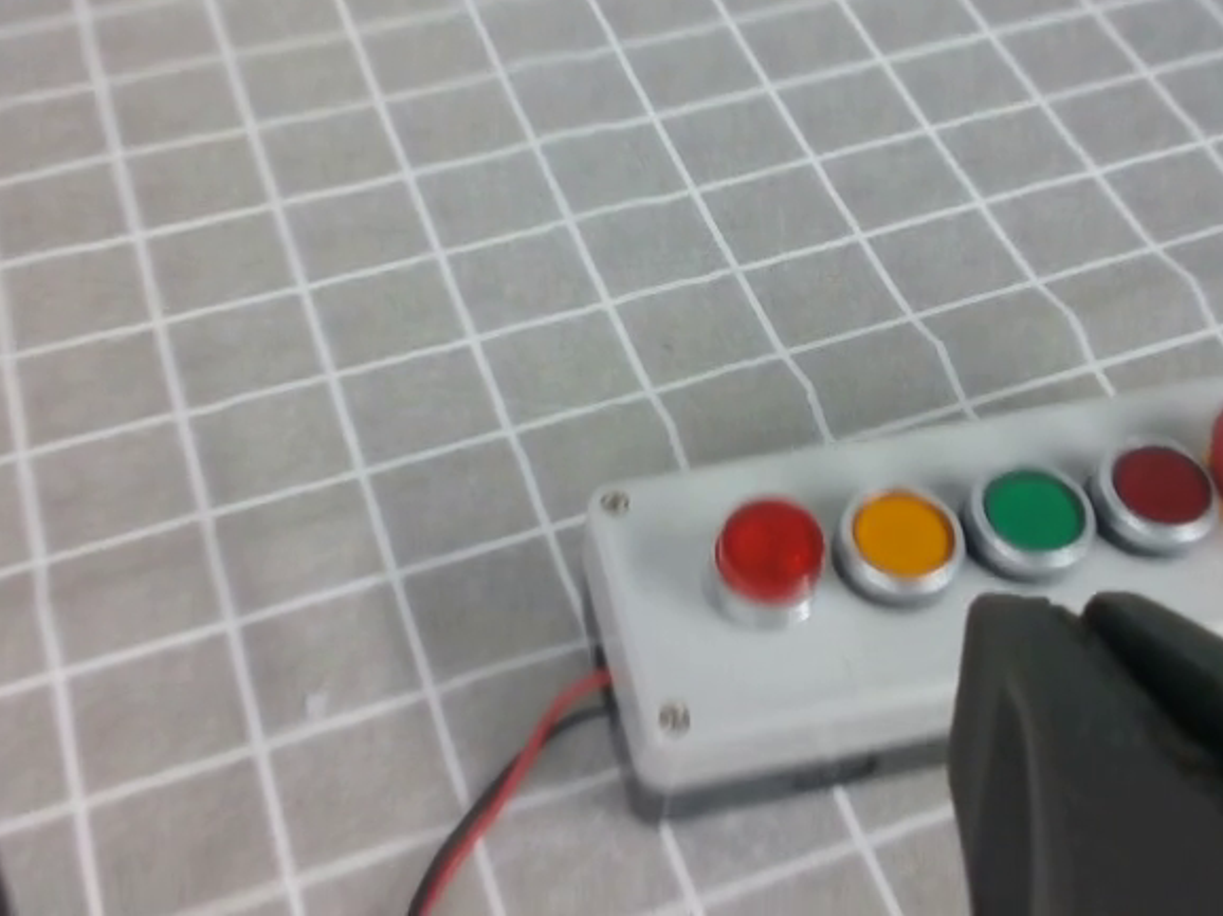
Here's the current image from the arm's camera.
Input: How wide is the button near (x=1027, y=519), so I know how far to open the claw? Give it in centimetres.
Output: 2.9 cm
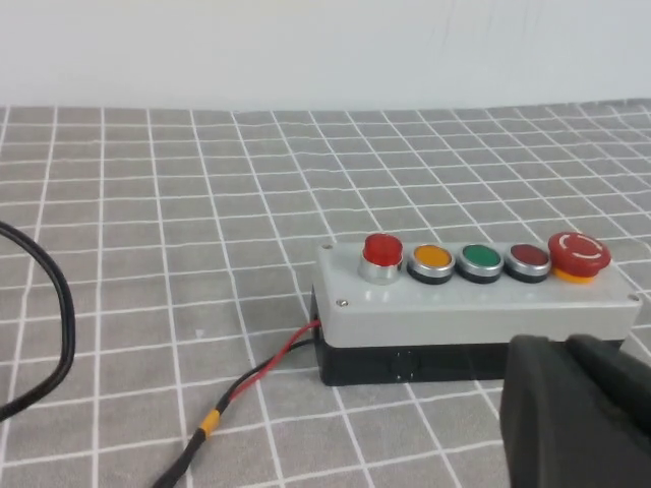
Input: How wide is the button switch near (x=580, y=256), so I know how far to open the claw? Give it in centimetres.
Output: 4.1 cm
